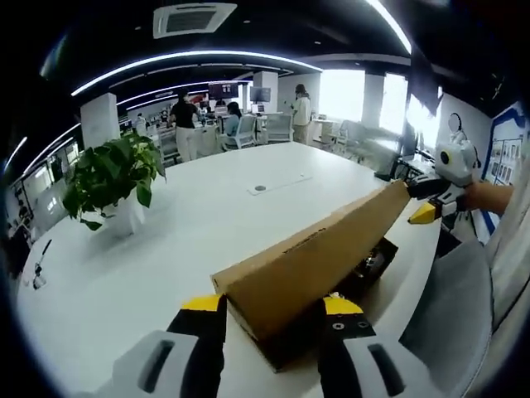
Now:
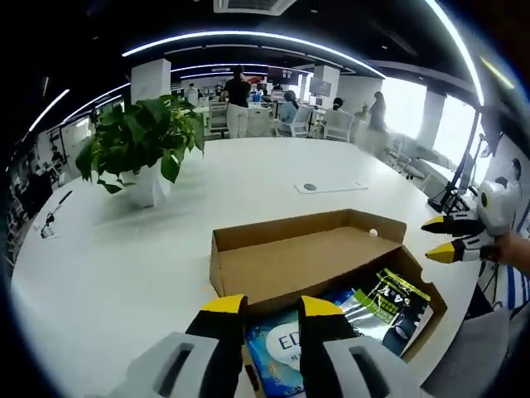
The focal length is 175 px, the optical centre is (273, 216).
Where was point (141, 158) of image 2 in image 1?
[119, 191]
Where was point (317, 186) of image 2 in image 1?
[266, 186]
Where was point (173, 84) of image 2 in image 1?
[120, 117]
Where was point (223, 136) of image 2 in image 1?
[176, 161]
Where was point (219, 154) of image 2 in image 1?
[178, 178]
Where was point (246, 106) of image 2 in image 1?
[193, 127]
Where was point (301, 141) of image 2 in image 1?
[247, 151]
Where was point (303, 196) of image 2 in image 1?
[256, 196]
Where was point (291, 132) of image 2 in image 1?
[236, 144]
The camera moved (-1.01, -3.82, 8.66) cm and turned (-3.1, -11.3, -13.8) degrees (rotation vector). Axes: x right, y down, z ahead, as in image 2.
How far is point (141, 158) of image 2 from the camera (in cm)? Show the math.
In image 1: (119, 191)
Lens distortion: too large to triangulate
Depth ≈ 28.3 cm
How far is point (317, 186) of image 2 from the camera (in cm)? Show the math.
In image 1: (266, 186)
Lens distortion: small
Corrected for the turn = (266, 186) rotated by (3.1, 11.3, 13.8) degrees = (309, 179)
Disparity in x = 309 − 317 = -8 px, too small to triangulate
Depth ≈ 54.3 cm
